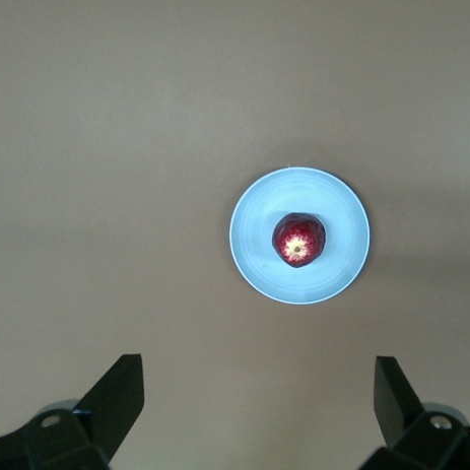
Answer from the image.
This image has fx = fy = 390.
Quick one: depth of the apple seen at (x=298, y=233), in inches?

19.8 inches

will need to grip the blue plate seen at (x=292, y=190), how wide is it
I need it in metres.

0.199 metres

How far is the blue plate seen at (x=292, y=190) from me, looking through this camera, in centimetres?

56.7 centimetres

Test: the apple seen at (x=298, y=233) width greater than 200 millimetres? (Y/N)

N

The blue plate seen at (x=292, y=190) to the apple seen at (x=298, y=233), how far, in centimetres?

9.0 centimetres

